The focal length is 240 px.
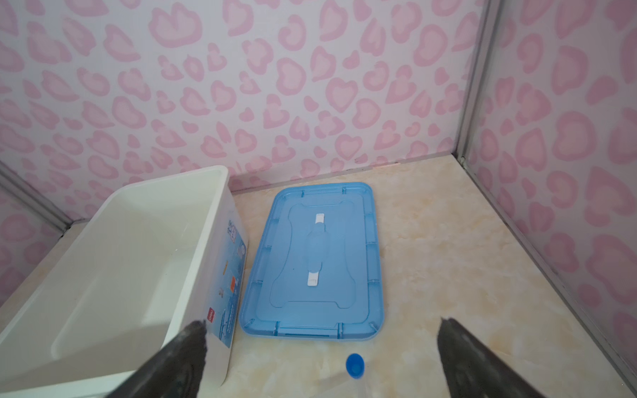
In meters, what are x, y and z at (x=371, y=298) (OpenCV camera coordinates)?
(0.089, 0.156, 0.401)

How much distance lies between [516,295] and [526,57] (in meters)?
0.382

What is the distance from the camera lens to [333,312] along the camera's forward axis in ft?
1.296

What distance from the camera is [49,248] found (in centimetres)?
72.1

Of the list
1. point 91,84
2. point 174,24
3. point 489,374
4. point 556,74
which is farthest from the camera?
point 91,84

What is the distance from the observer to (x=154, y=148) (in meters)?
0.618

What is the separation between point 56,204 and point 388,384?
3.231 feet

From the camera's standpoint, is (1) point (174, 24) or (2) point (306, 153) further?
(2) point (306, 153)

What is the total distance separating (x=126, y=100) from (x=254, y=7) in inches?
13.82

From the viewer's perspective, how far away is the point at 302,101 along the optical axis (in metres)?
0.556

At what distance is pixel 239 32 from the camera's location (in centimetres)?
46.9

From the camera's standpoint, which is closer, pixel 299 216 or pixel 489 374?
pixel 489 374

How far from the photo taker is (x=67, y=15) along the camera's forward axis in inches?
17.49

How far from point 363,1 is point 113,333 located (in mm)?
700

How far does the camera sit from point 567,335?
32.0cm

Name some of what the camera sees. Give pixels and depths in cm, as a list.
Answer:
- blue lid (314, 263): 46.4 cm

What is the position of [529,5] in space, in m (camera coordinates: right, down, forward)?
(0.351, -0.302, 0.391)

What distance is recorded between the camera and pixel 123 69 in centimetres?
50.4
